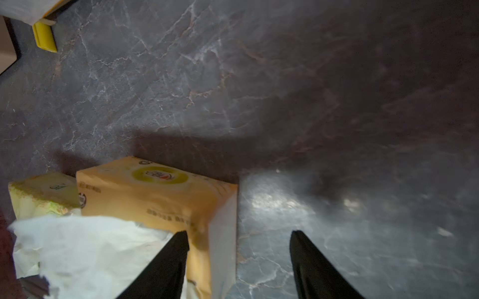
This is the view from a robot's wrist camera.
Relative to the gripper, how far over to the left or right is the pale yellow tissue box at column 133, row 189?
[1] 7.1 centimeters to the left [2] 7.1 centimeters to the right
1
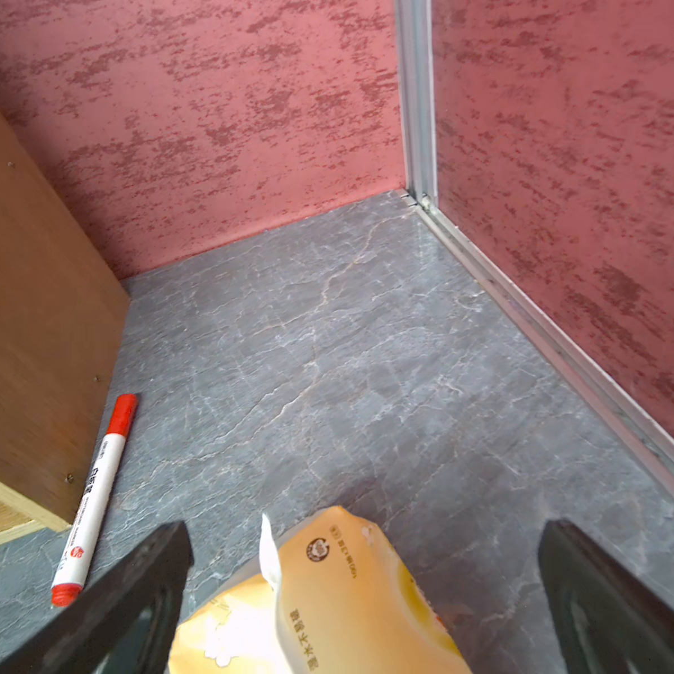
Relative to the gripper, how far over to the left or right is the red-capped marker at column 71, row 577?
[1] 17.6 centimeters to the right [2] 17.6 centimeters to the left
2
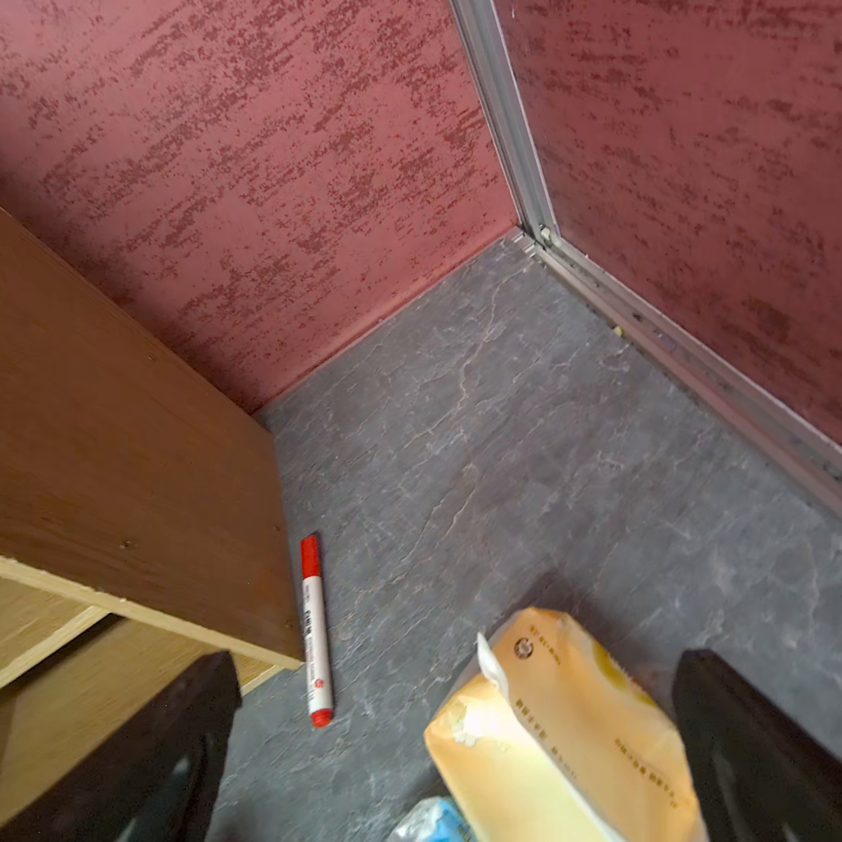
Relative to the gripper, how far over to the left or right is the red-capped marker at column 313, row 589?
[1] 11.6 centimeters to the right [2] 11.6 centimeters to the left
2
